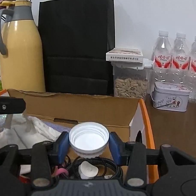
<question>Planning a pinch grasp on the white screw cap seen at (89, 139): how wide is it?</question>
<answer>3.0 centimeters</answer>
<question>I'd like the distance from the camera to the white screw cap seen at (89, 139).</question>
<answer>12.3 centimeters</answer>
